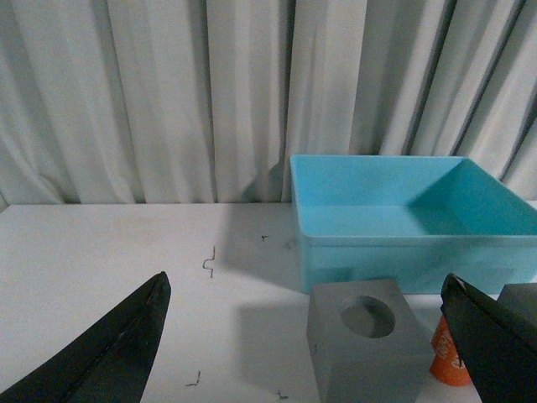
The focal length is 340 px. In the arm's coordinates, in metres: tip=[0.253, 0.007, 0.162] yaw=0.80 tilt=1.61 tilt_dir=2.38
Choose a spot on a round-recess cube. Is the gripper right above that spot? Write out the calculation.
Round-recess cube: at (336, 370)
Going straight down, the gripper lands: below the picture
Offset right in the picture ≈ 0.052 m
Offset up in the picture ≈ 0.095 m
Picture right, in the arm's axes = (cos(yaw), sin(yaw)) = (cos(0.80), sin(0.80)) = (0.697, 0.717)
Picture up, in the arm's axes = (-sin(yaw), cos(yaw)) = (-0.717, 0.697)
Move = offset right * picture right + offset up * picture up = 0.052 * (0.697, 0.717) + 0.095 * (-0.717, 0.697) = (-0.032, 0.103) m
Target = tip + move = (0.253, 0.007) + (-0.032, 0.103) = (0.221, 0.110) m
Distance to move = sqrt((-0.032)^2 + 0.103^2) = 0.108 m
Lined up (within 0.02 m)? 0.108 >= 0.02, so no
